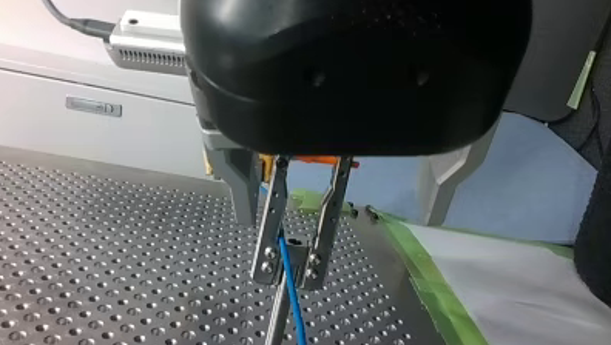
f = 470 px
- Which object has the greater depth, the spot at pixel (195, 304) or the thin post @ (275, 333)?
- The spot at pixel (195, 304)
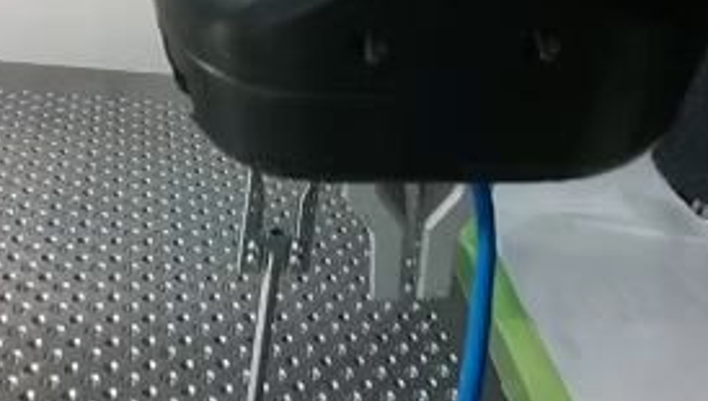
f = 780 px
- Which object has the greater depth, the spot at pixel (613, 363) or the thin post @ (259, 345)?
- The spot at pixel (613, 363)
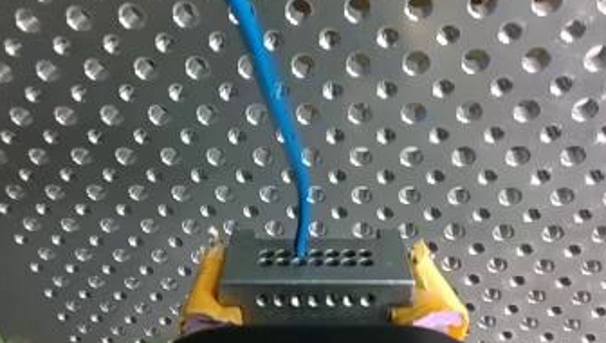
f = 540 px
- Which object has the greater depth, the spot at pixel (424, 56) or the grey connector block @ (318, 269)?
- The spot at pixel (424, 56)
